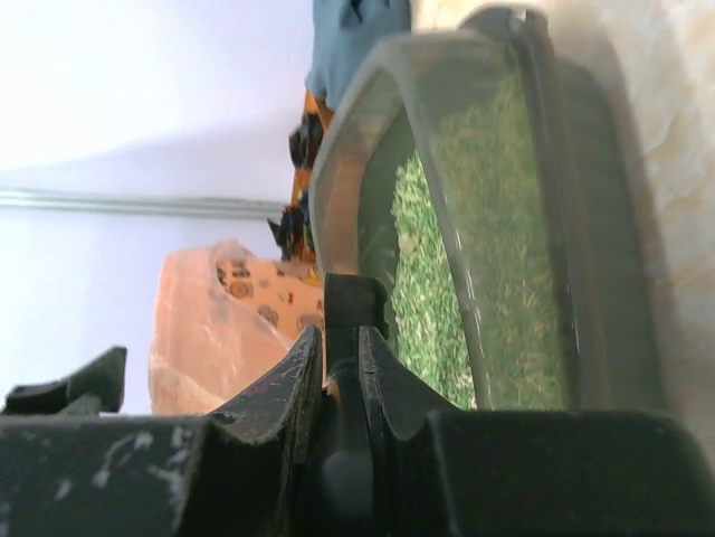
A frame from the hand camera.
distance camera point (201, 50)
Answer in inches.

25.6 in

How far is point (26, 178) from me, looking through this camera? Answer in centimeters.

89.7 cm

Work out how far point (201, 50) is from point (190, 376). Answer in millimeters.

494 mm

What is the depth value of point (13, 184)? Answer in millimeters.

909 mm

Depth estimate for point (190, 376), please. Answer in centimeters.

42.2 cm

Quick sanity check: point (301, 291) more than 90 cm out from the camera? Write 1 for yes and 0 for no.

0

